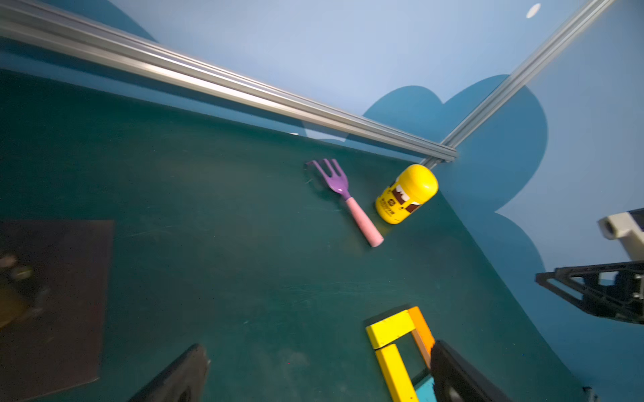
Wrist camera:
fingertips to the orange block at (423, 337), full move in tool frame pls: Right by 6.4 inches, down by 8.9 inches, forward by 6.6 inches
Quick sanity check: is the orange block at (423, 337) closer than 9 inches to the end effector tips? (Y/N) N
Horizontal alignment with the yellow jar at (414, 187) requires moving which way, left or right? Right
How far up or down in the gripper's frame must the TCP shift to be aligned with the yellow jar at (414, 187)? Down by 2.3 inches
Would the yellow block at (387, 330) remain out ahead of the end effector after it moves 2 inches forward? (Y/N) Y
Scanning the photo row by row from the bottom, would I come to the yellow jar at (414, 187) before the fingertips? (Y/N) N
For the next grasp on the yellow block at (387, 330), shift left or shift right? Right
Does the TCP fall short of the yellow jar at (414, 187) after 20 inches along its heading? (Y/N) N
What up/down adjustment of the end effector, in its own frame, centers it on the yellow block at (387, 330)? Down by 7.6 inches
